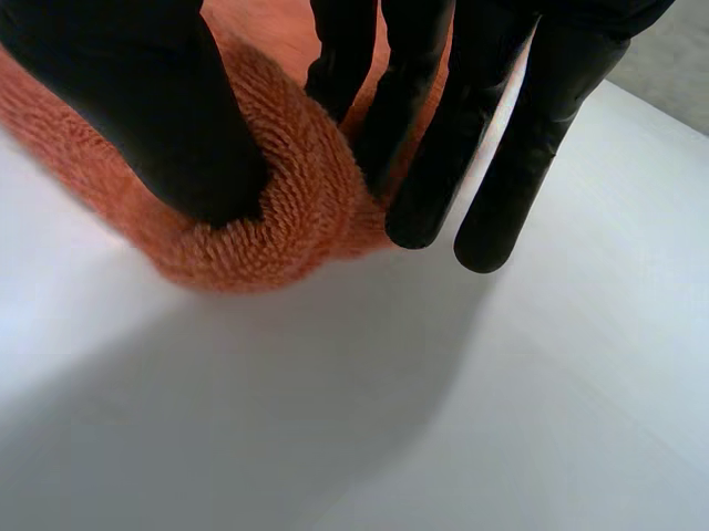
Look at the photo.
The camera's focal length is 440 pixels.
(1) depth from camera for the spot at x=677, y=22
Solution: 19.2 in.
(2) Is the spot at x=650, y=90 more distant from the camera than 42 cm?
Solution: Yes.
